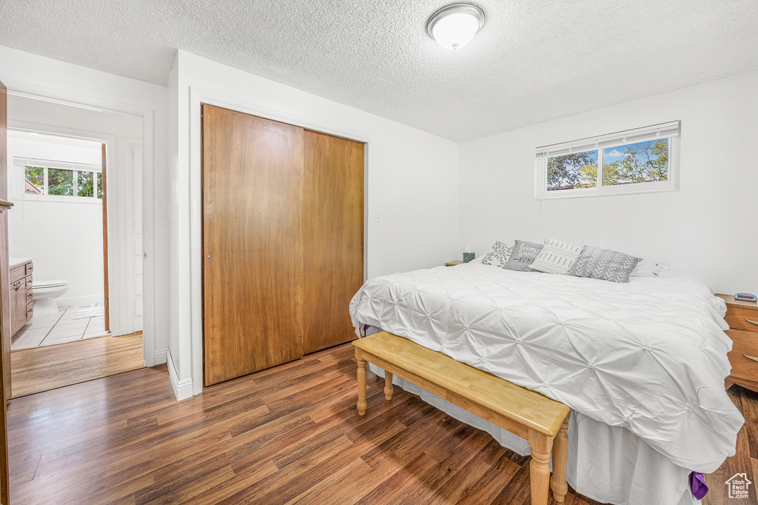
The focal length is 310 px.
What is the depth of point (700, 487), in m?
1.167
